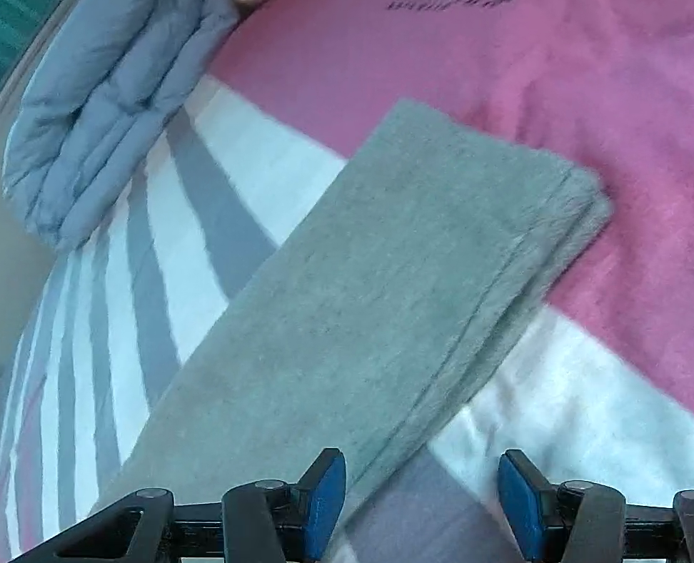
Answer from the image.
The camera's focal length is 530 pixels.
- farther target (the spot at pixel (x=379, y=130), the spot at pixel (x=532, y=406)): The spot at pixel (x=379, y=130)
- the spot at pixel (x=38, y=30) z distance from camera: 133.8 centimetres
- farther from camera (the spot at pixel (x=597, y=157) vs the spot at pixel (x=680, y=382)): The spot at pixel (x=597, y=157)
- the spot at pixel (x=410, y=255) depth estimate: 20.8 centimetres
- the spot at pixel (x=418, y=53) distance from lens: 30.8 centimetres
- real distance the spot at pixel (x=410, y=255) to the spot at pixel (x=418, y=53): 16.7 centimetres
